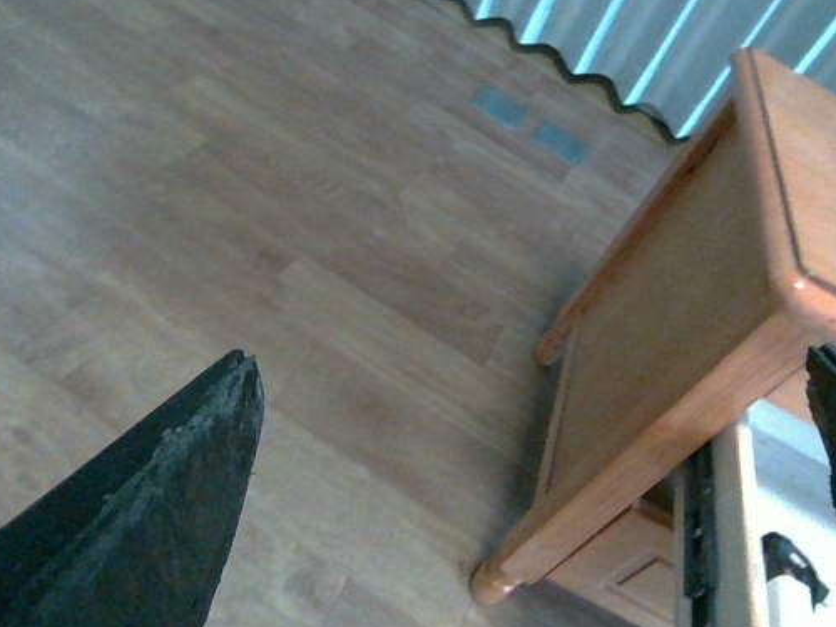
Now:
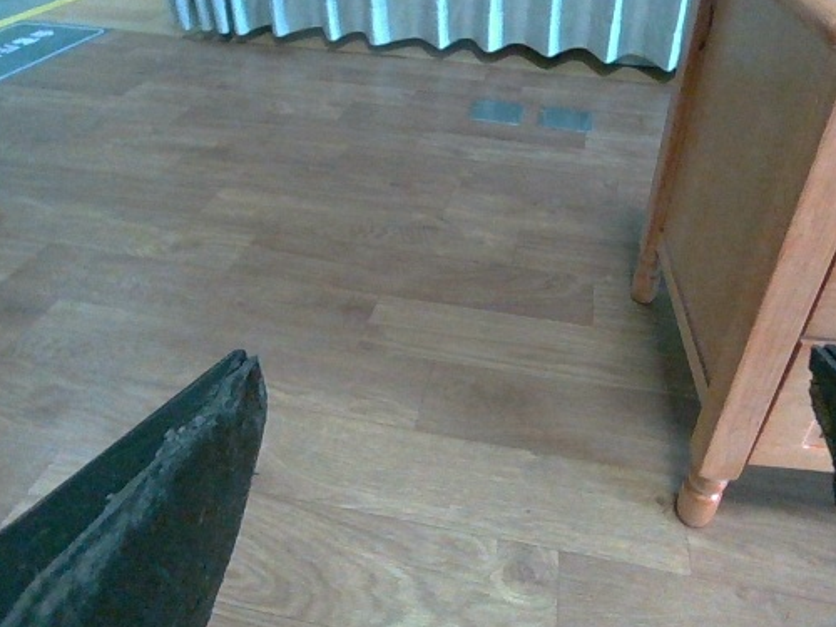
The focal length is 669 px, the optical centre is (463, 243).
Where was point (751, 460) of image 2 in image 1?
[549, 575]
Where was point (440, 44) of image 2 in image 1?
[478, 14]
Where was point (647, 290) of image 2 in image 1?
[548, 355]
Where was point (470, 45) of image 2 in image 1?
[506, 27]
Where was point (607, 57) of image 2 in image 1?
[627, 99]
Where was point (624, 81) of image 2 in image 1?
[633, 127]
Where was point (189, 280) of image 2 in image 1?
[124, 159]
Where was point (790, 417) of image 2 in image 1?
[599, 559]
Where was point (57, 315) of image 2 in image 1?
out of view
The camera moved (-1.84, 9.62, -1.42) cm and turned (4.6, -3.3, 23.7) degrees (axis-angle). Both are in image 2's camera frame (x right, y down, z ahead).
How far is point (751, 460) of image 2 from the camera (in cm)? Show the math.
Match in image 1: (549, 575)
Lens distortion: small
With the camera's turn undone = (549, 575) rotated by (-4.6, 3.3, -23.7) degrees = (737, 573)
Shift in y = 573 - 460 = 113 px
Pixels from centre = 573 - 243 = 330 px
Depth = (focal length * move down - pixels from centre * move ahead) / shift = (669 * 9.62 - 330 * (-1.42)) / 113 = (6435.78 - (-468.6)) / 113 = 6904.38 / 113 = 61.1 cm
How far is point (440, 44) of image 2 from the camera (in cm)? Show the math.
Match in image 1: (478, 14)
Lens distortion: small
With the camera's turn undone = (478, 14) rotated by (-4.6, 3.3, -23.7) degrees = (434, 76)
Shift in y = 76 - 44 = 32 px
Pixels from centre = 76 - 243 = -167 px
Depth = (focal length * move down - pixels from centre * move ahead) / shift = (669 * 9.62 - (-167) * (-1.42)) / 32 = (6435.78 - 237.14) / 32 = 6198.64 / 32 = 193.7 cm
